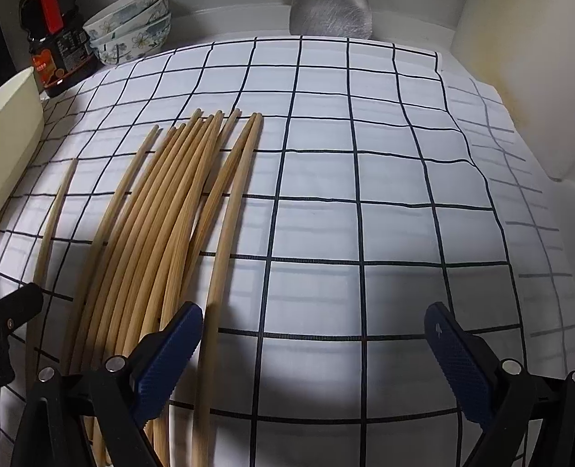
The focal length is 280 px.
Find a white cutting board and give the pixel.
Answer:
(562, 47)

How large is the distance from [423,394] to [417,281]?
5.9 centimetres

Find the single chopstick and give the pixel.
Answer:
(51, 220)

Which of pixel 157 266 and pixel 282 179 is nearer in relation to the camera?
pixel 157 266

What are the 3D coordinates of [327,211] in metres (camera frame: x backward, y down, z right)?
(-0.157, -0.012, 0.023)

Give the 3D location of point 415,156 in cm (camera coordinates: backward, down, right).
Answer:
(-17.6, -5.4, 8.8)

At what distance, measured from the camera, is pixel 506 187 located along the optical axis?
0.164 m

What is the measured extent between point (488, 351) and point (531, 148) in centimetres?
25.4

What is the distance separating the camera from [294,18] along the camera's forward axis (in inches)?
9.70

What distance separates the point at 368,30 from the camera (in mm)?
252

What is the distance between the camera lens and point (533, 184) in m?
0.170

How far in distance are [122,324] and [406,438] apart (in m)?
0.146

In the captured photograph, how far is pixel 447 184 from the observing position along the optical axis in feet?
0.531

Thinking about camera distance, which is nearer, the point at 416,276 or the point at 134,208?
the point at 416,276

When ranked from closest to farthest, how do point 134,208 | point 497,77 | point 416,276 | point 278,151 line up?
point 416,276
point 134,208
point 278,151
point 497,77

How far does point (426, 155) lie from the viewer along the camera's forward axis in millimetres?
176

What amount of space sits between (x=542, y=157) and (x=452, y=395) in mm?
241

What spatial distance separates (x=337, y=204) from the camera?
15.9 centimetres

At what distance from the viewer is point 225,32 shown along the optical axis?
32.9 cm
